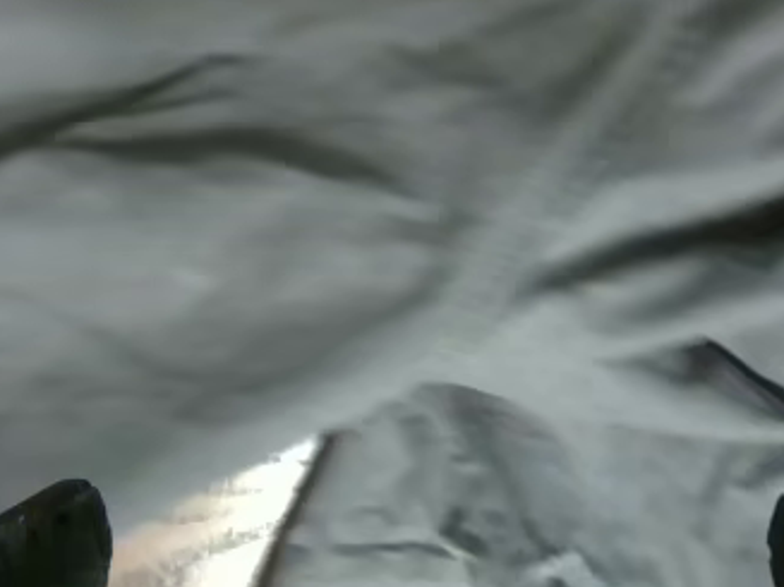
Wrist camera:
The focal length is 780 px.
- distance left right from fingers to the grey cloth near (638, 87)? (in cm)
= right by 6.5
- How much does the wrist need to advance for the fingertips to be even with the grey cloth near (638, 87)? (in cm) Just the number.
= 18.8
